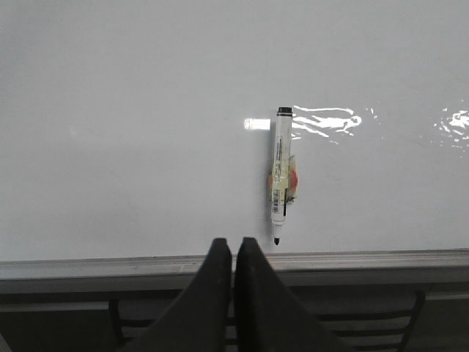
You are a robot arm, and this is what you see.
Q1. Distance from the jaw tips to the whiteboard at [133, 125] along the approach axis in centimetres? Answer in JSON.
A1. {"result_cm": 25.6}

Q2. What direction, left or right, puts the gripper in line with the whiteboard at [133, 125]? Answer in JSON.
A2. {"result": "left"}

